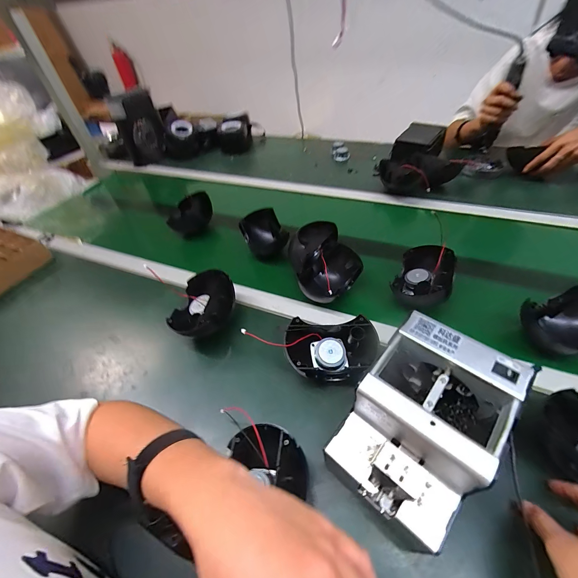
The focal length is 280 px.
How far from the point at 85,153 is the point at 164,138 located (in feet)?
1.379

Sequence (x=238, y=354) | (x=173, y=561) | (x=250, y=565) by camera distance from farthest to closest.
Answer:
(x=238, y=354), (x=173, y=561), (x=250, y=565)

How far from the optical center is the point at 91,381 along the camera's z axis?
0.470m

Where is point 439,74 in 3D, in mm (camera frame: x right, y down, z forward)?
(816, -1163, 1528)

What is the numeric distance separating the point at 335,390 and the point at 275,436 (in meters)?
0.132

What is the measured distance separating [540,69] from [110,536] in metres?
1.382

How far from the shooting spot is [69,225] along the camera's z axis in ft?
4.641

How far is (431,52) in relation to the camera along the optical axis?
1405mm

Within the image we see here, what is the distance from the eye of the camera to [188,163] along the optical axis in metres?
1.083

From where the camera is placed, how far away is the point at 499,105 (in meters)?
0.733

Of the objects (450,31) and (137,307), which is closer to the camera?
(137,307)

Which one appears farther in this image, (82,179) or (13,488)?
(82,179)

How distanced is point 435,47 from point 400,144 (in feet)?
3.255

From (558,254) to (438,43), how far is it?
1.307 m

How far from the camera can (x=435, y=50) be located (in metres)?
1.402

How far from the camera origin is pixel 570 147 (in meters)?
0.715

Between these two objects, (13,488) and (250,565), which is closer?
(250,565)

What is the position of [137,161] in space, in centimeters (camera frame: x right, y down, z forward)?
(-62.2, -52.2, 115.8)

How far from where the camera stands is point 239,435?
339mm

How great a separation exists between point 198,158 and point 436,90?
4.753 ft

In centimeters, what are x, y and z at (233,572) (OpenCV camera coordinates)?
(-3.3, 16.8, 16.8)

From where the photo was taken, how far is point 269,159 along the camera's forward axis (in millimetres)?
1091

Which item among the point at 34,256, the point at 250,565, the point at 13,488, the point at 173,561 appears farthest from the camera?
the point at 34,256
